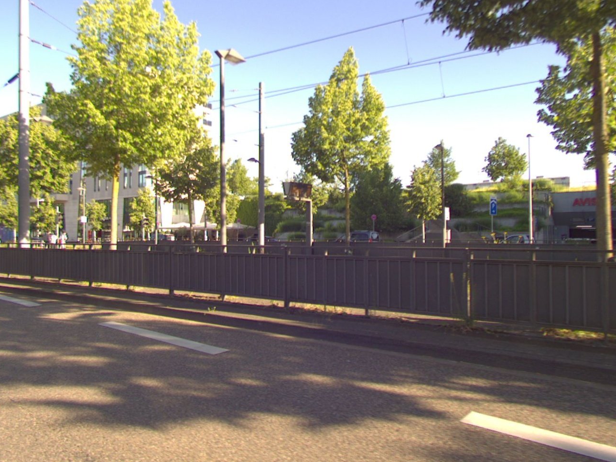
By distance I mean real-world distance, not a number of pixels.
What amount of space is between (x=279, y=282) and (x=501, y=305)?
3.35 metres

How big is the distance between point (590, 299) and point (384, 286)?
2.41 metres

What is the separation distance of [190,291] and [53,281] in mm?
5454

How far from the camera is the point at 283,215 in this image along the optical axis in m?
59.1

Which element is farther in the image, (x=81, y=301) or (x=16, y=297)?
(x=16, y=297)

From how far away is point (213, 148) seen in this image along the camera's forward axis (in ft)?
82.0

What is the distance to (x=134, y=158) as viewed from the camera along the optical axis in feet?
38.9

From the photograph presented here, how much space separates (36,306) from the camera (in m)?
9.59

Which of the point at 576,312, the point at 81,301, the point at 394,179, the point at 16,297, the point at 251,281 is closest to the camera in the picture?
the point at 576,312

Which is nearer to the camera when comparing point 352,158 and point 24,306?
point 24,306

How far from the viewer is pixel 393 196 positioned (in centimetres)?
4450

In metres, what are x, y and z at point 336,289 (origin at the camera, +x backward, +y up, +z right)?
(-7.02, -0.83, 0.42)

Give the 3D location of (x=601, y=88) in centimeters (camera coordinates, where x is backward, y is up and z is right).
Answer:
(-554, 159, 337)

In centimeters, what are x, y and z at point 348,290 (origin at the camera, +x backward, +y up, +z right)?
(-690, -83, 58)

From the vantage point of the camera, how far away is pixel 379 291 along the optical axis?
6610 mm

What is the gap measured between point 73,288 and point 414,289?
8.28m

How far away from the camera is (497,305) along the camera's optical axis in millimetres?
5724

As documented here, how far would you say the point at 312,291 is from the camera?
728cm

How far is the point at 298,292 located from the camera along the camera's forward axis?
7.42m

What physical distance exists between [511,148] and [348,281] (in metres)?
53.8

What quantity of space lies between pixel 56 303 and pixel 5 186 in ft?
139

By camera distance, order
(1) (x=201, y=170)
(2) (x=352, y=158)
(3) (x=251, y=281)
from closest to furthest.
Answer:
(3) (x=251, y=281), (2) (x=352, y=158), (1) (x=201, y=170)

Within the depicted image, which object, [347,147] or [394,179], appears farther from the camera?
[394,179]
